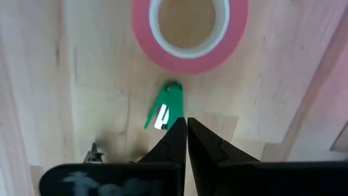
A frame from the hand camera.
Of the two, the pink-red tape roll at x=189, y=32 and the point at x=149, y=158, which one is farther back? the pink-red tape roll at x=189, y=32
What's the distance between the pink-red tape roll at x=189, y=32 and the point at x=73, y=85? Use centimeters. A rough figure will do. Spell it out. nine centimetres
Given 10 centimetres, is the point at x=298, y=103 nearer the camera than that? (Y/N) N
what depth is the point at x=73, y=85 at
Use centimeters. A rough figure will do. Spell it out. thirteen centimetres
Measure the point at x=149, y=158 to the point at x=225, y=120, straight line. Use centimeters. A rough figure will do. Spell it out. nine centimetres
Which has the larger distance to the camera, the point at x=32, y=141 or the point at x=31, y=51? the point at x=32, y=141
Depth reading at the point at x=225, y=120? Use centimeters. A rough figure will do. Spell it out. fourteen centimetres
